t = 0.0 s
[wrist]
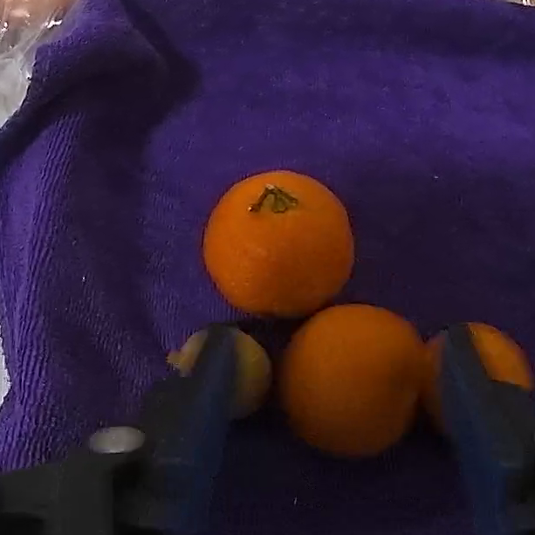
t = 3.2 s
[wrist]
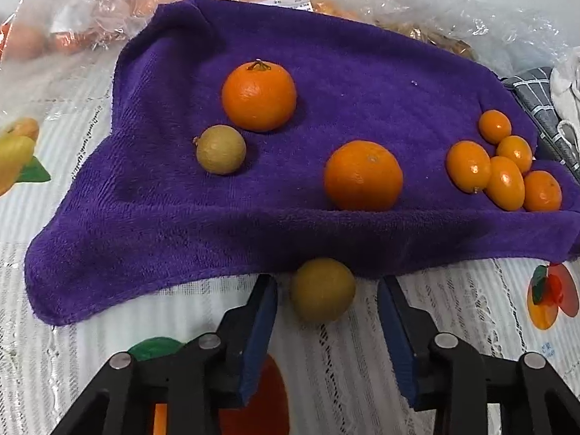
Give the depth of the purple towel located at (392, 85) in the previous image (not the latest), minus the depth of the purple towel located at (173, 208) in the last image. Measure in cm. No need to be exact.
13 centimeters.
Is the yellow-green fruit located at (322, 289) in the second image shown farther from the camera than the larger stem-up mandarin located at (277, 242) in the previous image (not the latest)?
No.
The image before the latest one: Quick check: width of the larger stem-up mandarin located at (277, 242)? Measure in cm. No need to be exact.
Roughly 4 centimeters.
